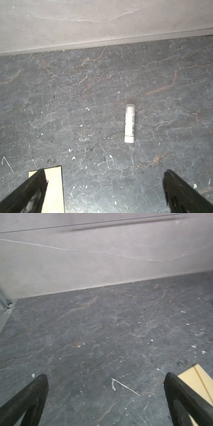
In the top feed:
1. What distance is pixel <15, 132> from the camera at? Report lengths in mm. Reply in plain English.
Looking through the camera, pixel <15, 132> is about 412 mm away.
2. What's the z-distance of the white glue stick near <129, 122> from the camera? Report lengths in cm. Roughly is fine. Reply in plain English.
Measured from the camera, the white glue stick near <129, 122> is 33 cm away.
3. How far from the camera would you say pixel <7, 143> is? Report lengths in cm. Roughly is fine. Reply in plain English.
The estimated depth of pixel <7, 143> from the camera is 41 cm.
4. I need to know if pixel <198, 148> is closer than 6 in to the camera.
No
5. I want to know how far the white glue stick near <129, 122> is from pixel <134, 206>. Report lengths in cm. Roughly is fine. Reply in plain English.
Taking depth into account, the white glue stick near <129, 122> and pixel <134, 206> are 19 cm apart.
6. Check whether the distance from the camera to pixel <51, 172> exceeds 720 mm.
No
